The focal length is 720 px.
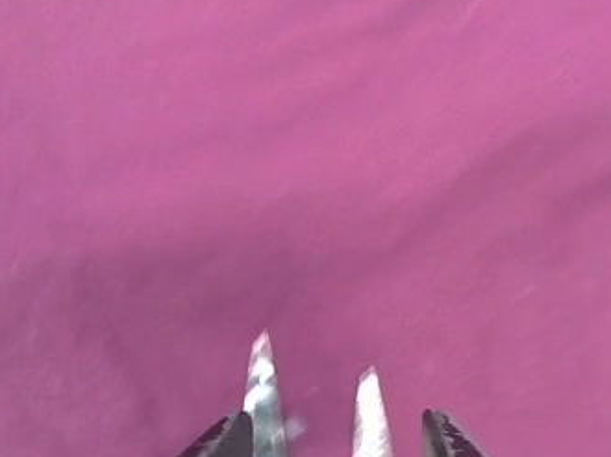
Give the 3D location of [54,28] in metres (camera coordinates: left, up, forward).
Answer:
(0.061, 0.049, 0.189)

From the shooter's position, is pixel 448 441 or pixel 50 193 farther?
pixel 50 193

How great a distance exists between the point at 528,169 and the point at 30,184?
5.21 inches

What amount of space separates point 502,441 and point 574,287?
0.166 feet

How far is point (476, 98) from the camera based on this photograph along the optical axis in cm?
19.9

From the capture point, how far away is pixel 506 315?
0.20 meters

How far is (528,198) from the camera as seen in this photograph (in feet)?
0.66

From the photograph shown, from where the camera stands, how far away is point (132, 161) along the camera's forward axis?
19.3 cm

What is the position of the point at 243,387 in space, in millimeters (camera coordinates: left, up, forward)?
(17, -44, 199)

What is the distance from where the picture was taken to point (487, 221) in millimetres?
201

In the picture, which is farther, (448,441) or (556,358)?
(556,358)

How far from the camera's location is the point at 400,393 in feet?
0.67

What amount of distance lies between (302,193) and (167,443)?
7.8cm

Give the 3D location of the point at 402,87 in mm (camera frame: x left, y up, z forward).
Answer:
(-26, 37, 197)

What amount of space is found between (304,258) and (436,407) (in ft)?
0.19

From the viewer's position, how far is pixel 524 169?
20.1cm

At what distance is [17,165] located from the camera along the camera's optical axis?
0.625 feet

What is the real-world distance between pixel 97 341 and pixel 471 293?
103mm

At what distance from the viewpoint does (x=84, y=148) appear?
19.1 cm

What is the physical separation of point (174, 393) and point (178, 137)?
6.8cm
